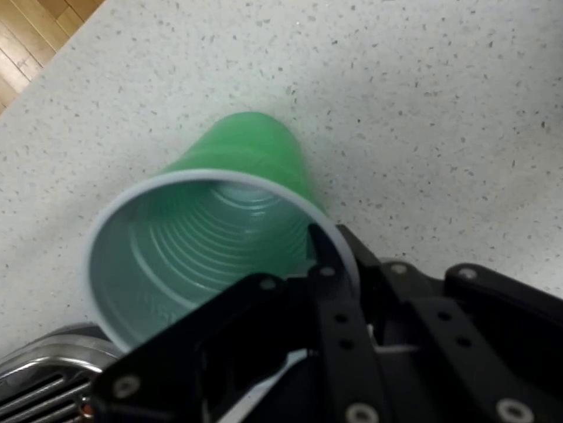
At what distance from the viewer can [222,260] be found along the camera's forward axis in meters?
0.213

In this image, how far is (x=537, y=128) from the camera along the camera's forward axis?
22.5cm

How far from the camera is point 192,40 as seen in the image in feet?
0.726

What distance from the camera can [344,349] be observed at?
0.286ft

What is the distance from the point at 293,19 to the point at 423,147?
0.095 metres

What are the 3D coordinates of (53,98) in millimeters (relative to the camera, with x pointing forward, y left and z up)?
(242, 133, 66)

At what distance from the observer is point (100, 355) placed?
0.282 meters

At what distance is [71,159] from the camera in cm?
25.8

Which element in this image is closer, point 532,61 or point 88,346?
point 532,61

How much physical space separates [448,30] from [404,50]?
0.070 feet

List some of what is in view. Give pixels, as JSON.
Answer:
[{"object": "green plastic cup", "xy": [248, 144]}]

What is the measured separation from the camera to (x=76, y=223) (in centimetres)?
27.7

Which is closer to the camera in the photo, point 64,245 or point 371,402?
point 371,402

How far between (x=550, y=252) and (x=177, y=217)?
0.691 feet

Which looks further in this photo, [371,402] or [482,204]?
[482,204]

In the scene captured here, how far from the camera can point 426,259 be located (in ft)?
0.866

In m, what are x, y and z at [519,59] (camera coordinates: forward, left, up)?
(0.212, -0.114, 0.073)

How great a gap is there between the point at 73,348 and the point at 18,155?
133 mm
